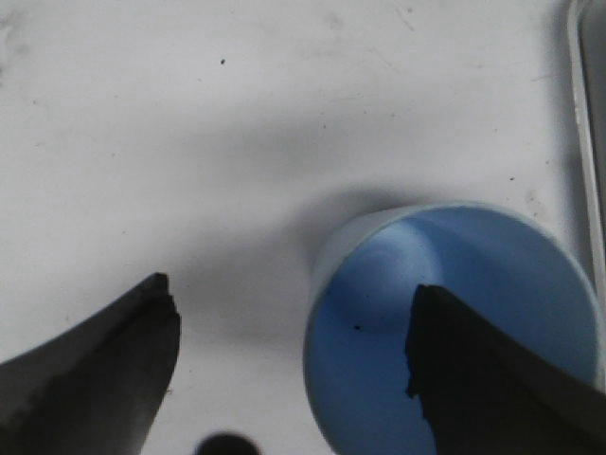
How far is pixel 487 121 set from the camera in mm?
197

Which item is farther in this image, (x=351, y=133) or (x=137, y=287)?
(x=351, y=133)

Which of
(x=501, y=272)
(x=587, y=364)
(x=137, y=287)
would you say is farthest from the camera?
(x=501, y=272)

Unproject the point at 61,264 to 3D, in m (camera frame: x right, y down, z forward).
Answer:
(-0.096, 0.023, 0.186)

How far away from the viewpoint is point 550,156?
19.9 cm

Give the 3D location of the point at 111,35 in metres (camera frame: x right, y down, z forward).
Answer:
(-0.076, -0.067, 0.185)

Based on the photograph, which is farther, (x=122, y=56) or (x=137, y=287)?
(x=122, y=56)

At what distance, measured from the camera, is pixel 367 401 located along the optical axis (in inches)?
5.96

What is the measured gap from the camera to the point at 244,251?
0.191 m

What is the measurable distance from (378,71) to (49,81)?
0.131m

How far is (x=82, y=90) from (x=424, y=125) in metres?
0.139

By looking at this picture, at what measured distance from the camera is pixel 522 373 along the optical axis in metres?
0.077

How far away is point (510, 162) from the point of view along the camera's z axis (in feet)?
0.651

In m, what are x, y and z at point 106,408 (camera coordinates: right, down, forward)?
(-0.035, 0.036, 0.083)

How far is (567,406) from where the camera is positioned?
0.223 feet

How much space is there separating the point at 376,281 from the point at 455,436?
4.01 inches

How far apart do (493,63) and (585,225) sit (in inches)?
3.12

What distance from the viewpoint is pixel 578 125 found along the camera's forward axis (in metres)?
0.186

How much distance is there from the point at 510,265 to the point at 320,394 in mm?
83

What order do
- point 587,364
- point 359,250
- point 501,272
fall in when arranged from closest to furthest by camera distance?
point 587,364 < point 501,272 < point 359,250

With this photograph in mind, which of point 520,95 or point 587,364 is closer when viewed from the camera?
point 587,364

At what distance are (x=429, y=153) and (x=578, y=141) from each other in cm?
6.4

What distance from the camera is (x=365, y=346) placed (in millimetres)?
188
